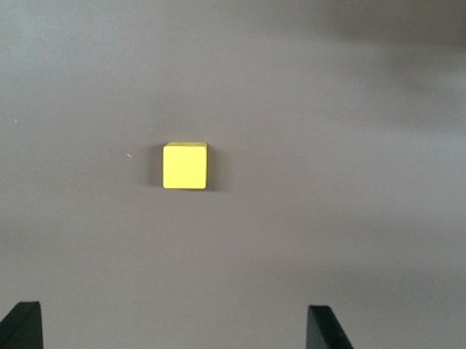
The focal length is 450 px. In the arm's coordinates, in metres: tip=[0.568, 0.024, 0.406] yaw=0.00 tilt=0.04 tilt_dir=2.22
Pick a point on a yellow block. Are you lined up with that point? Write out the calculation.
Yellow block: pixel (186, 159)
Spot straight below the gripper: (203, 177)
Gap right in the picture ≈ -0.019 m
Gap up in the picture ≈ 0.021 m
Picture right, in the arm's axes = (cos(yaw), sin(yaw)) = (cos(0.00), sin(0.00)) = (1.000, 0.000)
Picture up, in the arm's axes = (-sin(yaw), cos(yaw)) = (0.000, 1.000)
Move = gap right · picture right + gap up · picture up = -0.019 · (1.000, 0.000) + 0.021 · (0.000, 1.000) = (-0.019, 0.021) m
Goal = tip + move = (0.568, 0.024) + (-0.019, 0.021) = (0.549, 0.045) m
Distance to move = √((-0.019)² + 0.021²) = 0.028 m
Lined up (within 0.02 m)? 0.028 ≥ 0.02, so no
